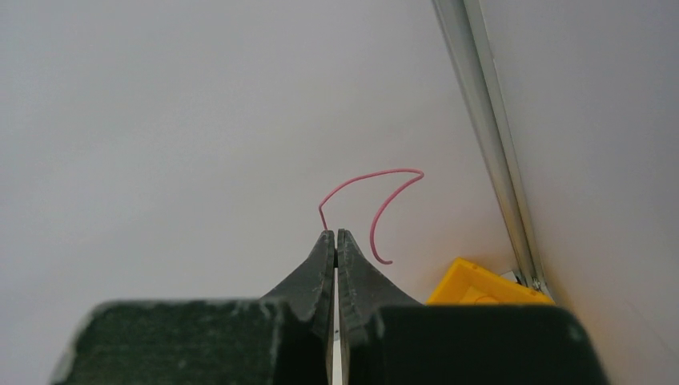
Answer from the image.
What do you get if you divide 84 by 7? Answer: Dividing 84 by 7 gives 12.
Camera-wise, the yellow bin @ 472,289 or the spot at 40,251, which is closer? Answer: The spot at 40,251
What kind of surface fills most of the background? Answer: It is a plain, smooth, pale grey or white surface.
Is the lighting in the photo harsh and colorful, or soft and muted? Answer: Soft and muted
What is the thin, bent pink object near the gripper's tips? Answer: A piece of wire or cord
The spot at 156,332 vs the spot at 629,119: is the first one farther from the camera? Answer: No
